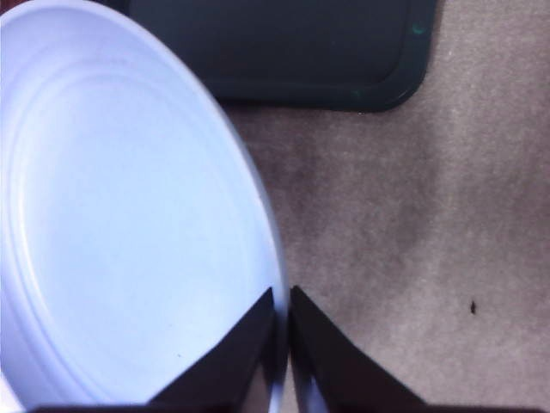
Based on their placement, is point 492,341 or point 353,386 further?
point 492,341

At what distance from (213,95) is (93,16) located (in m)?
0.11

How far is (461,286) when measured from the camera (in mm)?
181

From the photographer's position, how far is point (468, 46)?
0.619 ft

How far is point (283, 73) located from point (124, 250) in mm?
129

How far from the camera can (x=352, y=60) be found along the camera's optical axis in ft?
0.68

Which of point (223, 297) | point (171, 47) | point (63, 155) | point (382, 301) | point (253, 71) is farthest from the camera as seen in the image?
point (171, 47)

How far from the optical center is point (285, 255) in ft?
0.71

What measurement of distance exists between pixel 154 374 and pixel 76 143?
10.3cm

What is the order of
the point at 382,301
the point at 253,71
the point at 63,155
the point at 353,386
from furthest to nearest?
the point at 253,71 > the point at 382,301 > the point at 63,155 > the point at 353,386

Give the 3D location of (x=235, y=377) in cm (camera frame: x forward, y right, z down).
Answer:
(7.3, -0.9, 3.2)

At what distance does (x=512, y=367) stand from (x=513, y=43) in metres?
0.15

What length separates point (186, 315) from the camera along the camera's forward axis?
0.501ft

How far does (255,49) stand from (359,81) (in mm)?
68

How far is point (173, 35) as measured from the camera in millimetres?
256

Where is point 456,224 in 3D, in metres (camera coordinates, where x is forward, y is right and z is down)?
(0.184, 0.082, 0.009)

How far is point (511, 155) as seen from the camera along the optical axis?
177mm

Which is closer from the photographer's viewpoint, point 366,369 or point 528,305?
point 366,369

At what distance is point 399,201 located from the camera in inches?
7.70

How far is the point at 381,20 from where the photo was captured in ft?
0.66

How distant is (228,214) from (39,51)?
0.10 metres

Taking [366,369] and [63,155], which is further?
[63,155]

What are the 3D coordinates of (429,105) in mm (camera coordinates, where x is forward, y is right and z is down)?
(194, 73, -50)
